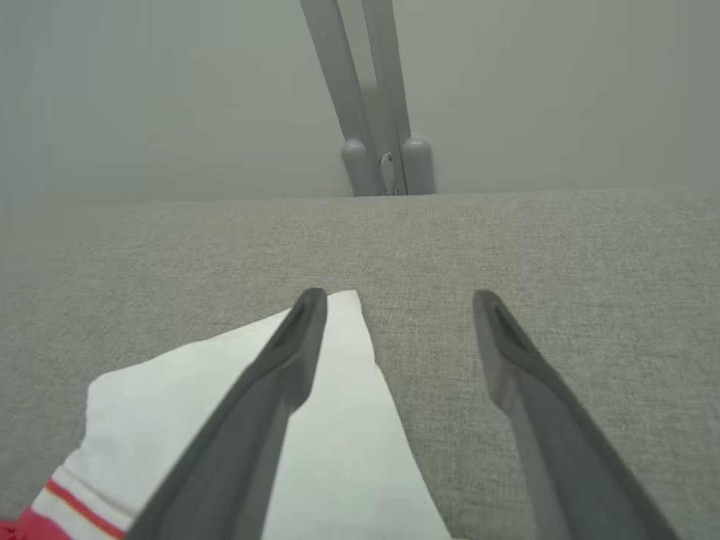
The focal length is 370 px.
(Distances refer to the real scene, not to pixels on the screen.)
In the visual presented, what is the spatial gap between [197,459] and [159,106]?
576mm

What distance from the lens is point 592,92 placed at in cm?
40.0

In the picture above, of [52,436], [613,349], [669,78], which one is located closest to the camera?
[613,349]

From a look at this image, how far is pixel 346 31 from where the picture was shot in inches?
15.89

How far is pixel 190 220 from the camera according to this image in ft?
0.991

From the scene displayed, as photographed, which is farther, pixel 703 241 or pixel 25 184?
pixel 25 184

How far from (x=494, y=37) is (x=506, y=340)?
1.342 feet

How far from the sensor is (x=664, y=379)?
140 mm

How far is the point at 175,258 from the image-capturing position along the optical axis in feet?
0.886

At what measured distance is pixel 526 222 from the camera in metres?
0.220

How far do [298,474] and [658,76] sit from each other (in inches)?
20.12

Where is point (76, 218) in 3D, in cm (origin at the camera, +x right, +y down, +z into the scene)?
(-25.9, -4.7, 34.8)

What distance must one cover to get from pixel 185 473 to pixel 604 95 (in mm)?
516

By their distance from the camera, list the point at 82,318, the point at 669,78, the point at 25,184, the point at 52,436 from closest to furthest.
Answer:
the point at 52,436 < the point at 82,318 < the point at 669,78 < the point at 25,184

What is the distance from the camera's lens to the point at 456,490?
0.134 m

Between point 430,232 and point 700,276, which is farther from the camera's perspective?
point 430,232

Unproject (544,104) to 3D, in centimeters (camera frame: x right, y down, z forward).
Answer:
(22.0, -19.7, 42.2)

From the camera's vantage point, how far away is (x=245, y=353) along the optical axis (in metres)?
0.193

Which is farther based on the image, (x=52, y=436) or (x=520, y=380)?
(x=52, y=436)

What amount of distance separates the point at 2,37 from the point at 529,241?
0.660 m

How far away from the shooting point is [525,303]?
6.95 inches

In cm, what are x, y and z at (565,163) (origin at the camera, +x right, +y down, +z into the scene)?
(27.5, -14.3, 47.4)

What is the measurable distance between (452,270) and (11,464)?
24.7cm
